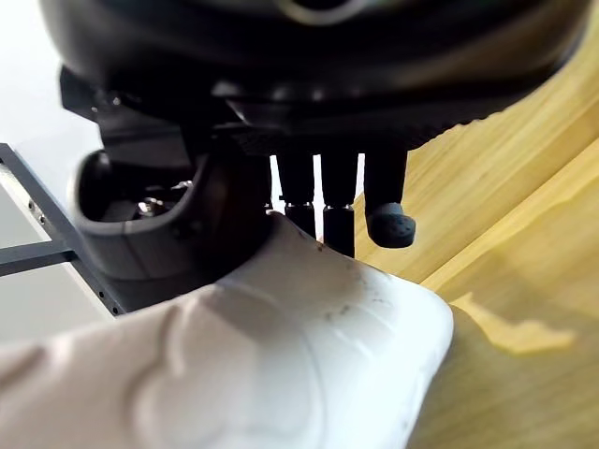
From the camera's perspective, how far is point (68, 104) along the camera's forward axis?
0.052 m

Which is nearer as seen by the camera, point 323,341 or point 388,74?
point 388,74

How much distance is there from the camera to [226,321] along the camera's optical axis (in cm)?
5.7

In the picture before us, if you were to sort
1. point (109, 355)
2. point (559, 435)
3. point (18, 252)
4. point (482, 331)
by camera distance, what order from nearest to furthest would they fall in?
point (109, 355) < point (559, 435) < point (482, 331) < point (18, 252)

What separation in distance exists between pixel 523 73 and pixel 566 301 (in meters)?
0.085

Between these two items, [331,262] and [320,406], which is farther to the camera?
[331,262]

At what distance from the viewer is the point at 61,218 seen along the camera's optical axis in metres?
0.388

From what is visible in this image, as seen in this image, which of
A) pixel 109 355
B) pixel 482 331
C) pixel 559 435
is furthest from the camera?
pixel 482 331

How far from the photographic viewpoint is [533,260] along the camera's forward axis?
0.109 metres

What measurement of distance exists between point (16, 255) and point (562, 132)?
0.512 m

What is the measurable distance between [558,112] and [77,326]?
1.572 feet

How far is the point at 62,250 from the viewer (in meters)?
0.362

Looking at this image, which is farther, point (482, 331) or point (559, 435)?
point (482, 331)

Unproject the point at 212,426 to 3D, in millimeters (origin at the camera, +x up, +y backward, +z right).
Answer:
(-30, -43, -15)

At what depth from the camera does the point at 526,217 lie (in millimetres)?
122

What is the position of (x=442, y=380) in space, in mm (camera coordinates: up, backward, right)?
(-56, -103, 49)

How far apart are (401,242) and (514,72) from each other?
77 millimetres

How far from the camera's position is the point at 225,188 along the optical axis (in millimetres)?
56

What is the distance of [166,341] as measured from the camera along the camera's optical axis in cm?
4.9

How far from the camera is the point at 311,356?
61 mm

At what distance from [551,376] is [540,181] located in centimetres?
8.4

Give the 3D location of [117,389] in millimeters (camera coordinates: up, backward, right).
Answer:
(-24, -41, -28)

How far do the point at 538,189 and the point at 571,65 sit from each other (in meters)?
0.049
